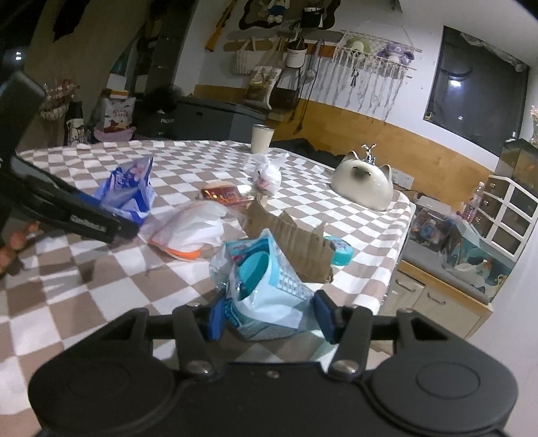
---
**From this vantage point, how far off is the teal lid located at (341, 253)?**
30.2 cm

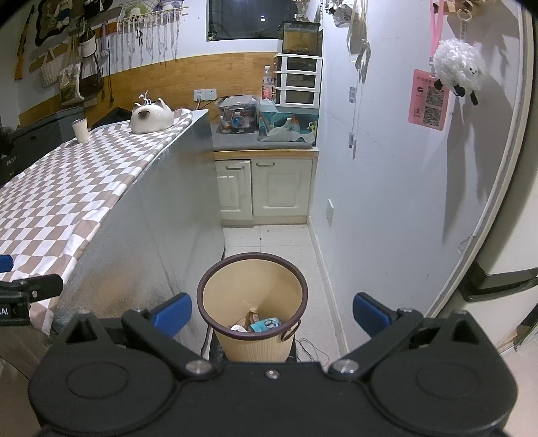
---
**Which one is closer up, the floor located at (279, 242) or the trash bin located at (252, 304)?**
the trash bin

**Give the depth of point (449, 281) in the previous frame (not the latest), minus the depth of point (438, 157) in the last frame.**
49.8 cm

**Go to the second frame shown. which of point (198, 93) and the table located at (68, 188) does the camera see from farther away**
point (198, 93)

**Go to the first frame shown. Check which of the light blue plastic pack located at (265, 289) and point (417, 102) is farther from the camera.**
point (417, 102)

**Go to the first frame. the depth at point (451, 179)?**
123.3 cm

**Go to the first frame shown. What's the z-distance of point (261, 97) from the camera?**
170.9 cm

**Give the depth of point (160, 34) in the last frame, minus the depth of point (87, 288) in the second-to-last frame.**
109.9 cm

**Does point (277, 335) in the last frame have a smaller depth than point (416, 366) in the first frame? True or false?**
false

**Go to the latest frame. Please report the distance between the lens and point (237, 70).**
150.5 cm

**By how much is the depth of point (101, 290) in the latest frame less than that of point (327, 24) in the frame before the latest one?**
104.3 cm

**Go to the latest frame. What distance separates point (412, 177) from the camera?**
47.6 cm

